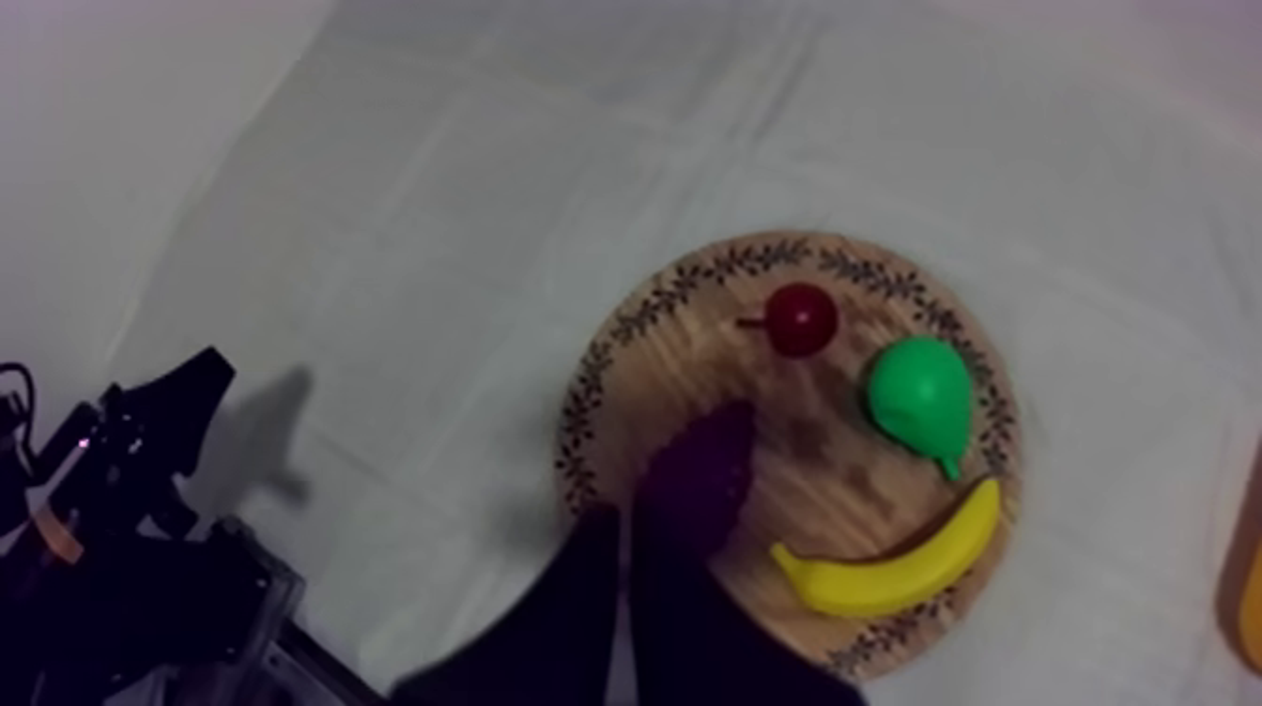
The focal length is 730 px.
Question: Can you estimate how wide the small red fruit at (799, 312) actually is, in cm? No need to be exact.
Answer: 5 centimeters.

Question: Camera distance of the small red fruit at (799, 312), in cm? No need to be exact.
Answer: 44 centimeters.

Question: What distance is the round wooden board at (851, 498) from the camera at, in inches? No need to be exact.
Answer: 17 inches.

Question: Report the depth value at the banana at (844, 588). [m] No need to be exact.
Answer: 0.40 meters.

